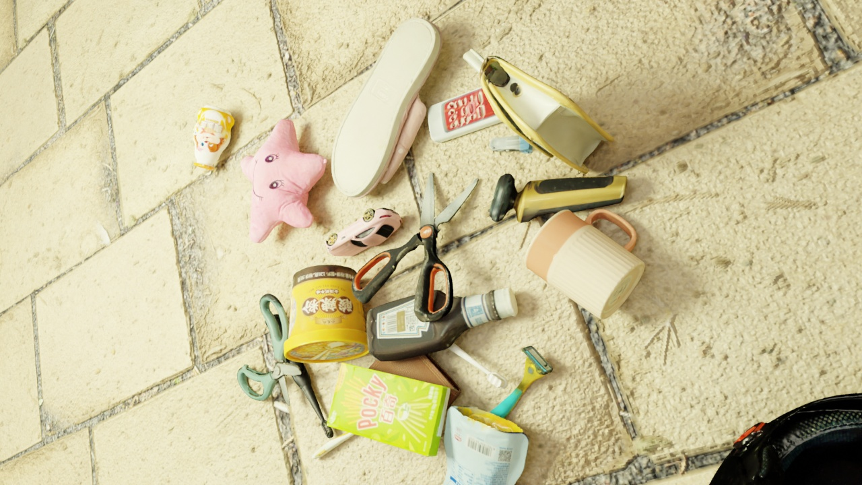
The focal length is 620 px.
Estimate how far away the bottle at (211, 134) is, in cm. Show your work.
Opposite edges: (219, 108), (203, 168)
Physical size across the line of sight ≈ 10.9 cm
Apparent size = √((219 − 203)² + (168 − 108)²) = 62 px
Distance from the camera = focal length × physical size ÷ apparent size = 620 × 10.9 ÷ 62 = 109.0 cm
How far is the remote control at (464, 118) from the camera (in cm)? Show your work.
Opposite edges: (428, 127), (490, 106)
Physical size across the line of sight ≈ 9.0 cm
Apparent size = √((490 − 428)² + (127 − 106)²) = 65 px
Distance from the camera = focal length × physical size ÷ apparent size = 620 × 9.0 ÷ 65 = 85.8 cm
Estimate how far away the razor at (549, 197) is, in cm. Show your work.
Opposite edges: (493, 197), (622, 199)
Physical size across the line of sight ≈ 15.5 cm
Apparent size = √((622 − 493)² + (199 − 197)²) = 129 px
Distance from the camera = focal length × physical size ÷ apparent size = 620 × 15.5 ÷ 129 = 74.5 cm
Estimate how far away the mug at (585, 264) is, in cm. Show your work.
Opposite edges: (544, 223), (635, 286)
Physical size across the line of sight ≈ 12.5 cm
Apparent size = √((635 − 544)² + (286 − 223)²) = 111 px
Distance from the camera = focal length × physical size ÷ apparent size = 620 × 12.5 ÷ 111 = 69.8 cm
